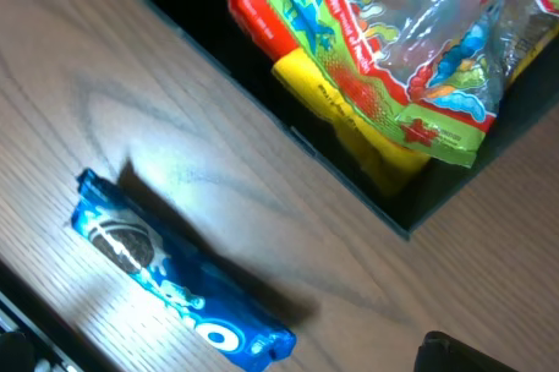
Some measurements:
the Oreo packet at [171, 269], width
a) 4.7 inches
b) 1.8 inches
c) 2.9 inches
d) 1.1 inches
b
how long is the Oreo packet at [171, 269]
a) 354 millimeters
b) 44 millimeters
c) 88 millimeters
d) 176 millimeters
d
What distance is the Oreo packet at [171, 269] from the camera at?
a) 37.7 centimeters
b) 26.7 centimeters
b
